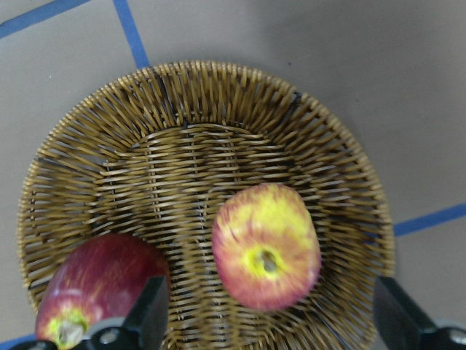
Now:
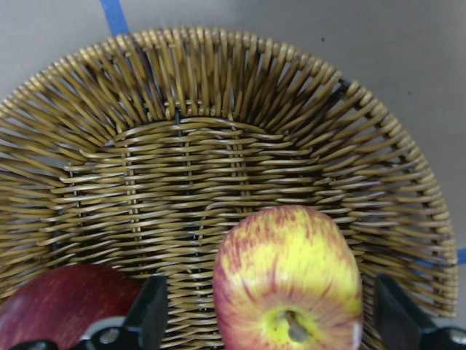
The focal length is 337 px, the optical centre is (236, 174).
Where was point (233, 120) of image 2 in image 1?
[226, 125]
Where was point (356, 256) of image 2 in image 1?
[324, 225]
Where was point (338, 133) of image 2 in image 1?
[300, 131]
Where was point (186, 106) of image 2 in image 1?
[191, 115]
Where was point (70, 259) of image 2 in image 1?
[106, 233]
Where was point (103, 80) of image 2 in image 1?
[132, 99]
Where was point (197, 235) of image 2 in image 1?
[202, 213]
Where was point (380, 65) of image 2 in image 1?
[334, 80]
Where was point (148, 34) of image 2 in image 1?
[163, 66]
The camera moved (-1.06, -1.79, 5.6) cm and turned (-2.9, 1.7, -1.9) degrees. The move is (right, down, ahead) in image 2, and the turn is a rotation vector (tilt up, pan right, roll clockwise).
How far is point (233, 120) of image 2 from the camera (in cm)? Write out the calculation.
In image 1: (226, 125)
Lens distortion: small
Corrected for the turn = (226, 125) rotated by (2.9, -1.7, 1.9) degrees = (218, 107)
Parallax in x = 218 - 233 = -15 px
Pixels from centre = 218 - 236 = -18 px
Depth = (focal length * move right - pixels from centre * move ahead) / parallax = (337 * (-1.06) - (-18) * 5.6) / (-15) = (-357.22 - (-100.8)) / (-15) = -256.42 / (-15) = 17.1 cm
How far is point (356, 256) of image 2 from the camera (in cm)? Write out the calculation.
In image 1: (324, 225)
Lens distortion: small
Corrected for the turn = (324, 225) rotated by (2.9, -1.7, 1.9) degrees = (311, 210)
Parallax in y = 210 - 256 = -46 px
Pixels from centre = 210 - 174 = 36 px
Depth = (focal length * move down - pixels from centre * move ahead) / parallax = (337 * (-1.79) - 36 * 5.6) / (-46) = (-603.23 - 201.6) / (-46) = -804.83 / (-46) = 17.5 cm
